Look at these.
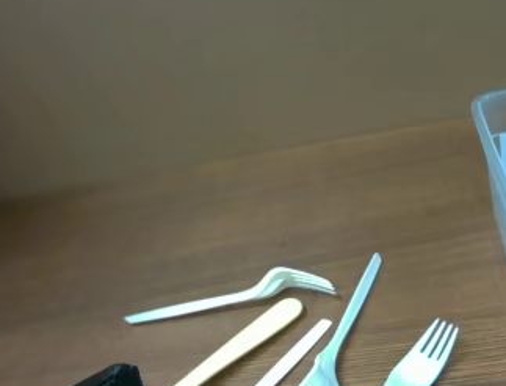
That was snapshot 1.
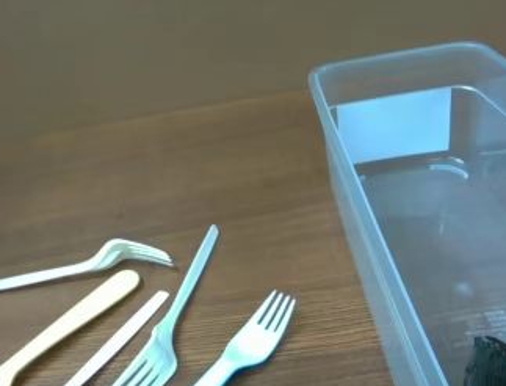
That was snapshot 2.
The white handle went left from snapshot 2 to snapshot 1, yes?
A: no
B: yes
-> A
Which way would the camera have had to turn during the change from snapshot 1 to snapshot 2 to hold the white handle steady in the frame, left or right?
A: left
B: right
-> A
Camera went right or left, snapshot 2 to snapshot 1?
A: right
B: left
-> B
